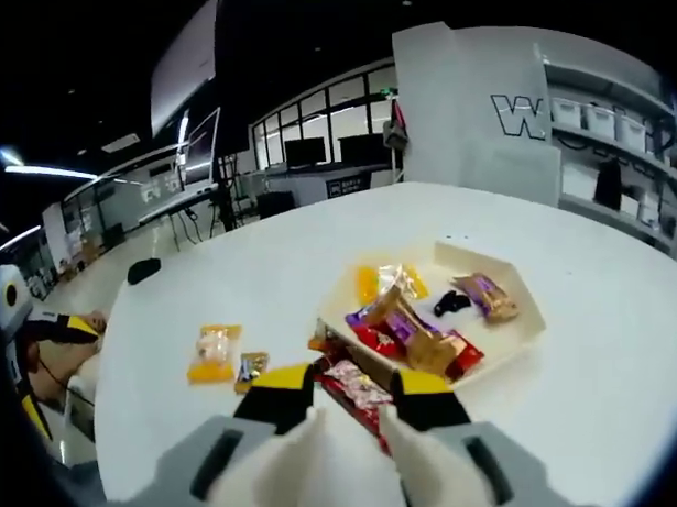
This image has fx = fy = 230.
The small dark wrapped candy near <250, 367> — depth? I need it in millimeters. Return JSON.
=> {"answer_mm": 166}
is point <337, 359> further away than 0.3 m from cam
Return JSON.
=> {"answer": false}
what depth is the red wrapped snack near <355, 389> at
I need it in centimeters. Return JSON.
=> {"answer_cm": 14}
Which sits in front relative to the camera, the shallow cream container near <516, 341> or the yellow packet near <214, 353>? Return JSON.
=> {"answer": "shallow cream container"}
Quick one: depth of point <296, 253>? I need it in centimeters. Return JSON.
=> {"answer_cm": 39}
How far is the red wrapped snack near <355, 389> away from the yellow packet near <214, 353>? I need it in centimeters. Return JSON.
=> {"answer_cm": 13}
